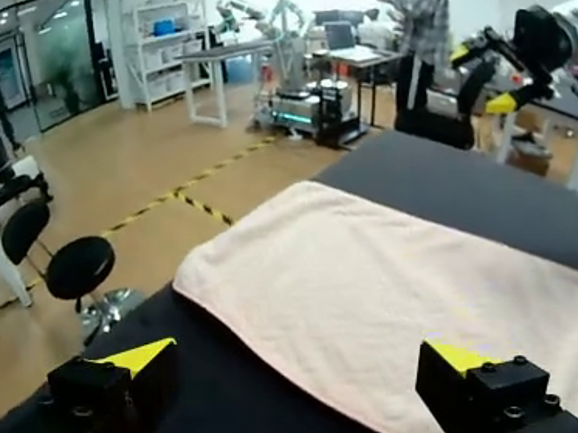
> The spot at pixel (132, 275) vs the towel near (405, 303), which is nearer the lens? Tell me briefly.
The towel near (405, 303).
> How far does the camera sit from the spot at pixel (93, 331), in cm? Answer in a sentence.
The depth is 108.0 cm.
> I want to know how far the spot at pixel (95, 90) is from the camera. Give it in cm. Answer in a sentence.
The camera is 355.9 cm from the spot at pixel (95, 90).
